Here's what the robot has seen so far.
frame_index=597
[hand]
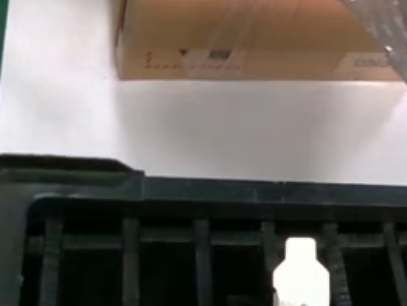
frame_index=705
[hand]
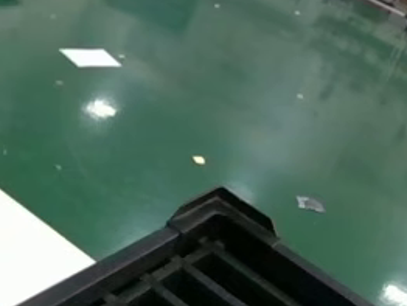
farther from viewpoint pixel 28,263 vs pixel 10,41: pixel 10,41
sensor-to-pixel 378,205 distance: 2556 mm
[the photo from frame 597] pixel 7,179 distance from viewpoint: 315 mm
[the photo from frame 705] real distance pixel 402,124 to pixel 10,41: 2195 mm
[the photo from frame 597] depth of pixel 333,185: 365 mm
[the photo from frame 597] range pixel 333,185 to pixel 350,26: 206 mm
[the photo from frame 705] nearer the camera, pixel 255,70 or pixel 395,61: pixel 255,70
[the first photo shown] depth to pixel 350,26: 516 mm
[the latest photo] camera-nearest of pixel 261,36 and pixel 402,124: pixel 402,124
